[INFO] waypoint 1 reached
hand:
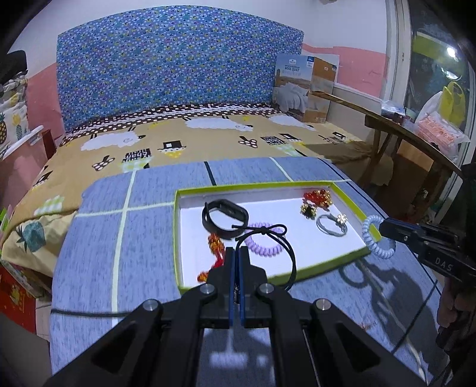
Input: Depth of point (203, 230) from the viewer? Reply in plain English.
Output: I'd estimate 24.0 centimetres.
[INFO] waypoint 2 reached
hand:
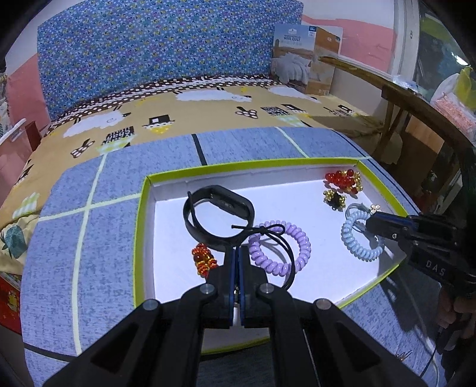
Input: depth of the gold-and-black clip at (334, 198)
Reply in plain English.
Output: It's roughly 18.6 centimetres from the lens.
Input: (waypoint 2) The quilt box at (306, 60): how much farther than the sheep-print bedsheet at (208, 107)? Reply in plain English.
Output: Depth difference is 21.8 centimetres.
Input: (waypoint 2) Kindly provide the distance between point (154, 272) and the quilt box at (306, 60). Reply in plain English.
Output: Around 130.2 centimetres, point to point.
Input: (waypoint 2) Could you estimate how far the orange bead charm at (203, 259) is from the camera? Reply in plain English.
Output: Looks like 13.0 centimetres.
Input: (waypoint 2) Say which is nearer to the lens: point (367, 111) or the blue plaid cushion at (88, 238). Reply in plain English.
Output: The blue plaid cushion at (88, 238), it seems.
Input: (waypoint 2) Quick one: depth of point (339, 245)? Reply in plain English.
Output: About 15.6 centimetres from the camera.
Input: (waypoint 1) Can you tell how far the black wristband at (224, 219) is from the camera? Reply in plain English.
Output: Estimated at 25.9 centimetres.
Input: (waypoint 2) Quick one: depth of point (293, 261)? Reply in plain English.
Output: Somewhere near 13.0 centimetres.
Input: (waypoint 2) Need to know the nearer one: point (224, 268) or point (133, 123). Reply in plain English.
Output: Point (224, 268) is closer.
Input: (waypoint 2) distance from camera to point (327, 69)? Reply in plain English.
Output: Depth: 89.5 centimetres.
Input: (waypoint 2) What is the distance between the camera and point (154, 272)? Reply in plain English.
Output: I'd estimate 12.9 centimetres.
